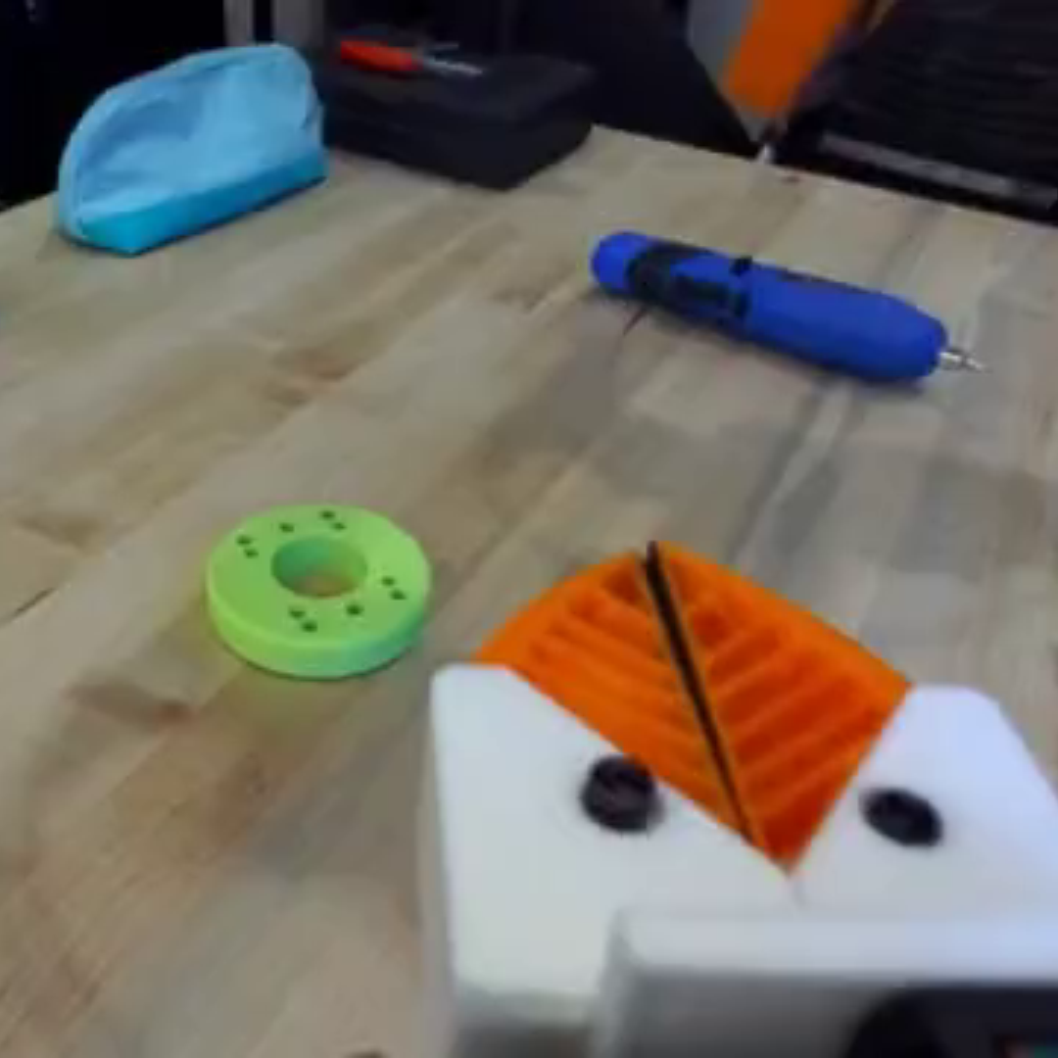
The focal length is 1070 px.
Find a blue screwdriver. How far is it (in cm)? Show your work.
Location: (774, 304)
Opposite edges: (590, 256), (975, 365)
Span in pixels = √((975 − 590)² + (365 − 256)²) = 400 px
Actual span ≈ 23.0 cm
Depth = focal length × actual span ÷ span in pixels = 1070 × 23.0 ÷ 400 = 61.5 cm
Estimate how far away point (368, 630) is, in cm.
39.4
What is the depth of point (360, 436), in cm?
53.2
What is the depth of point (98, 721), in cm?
37.8
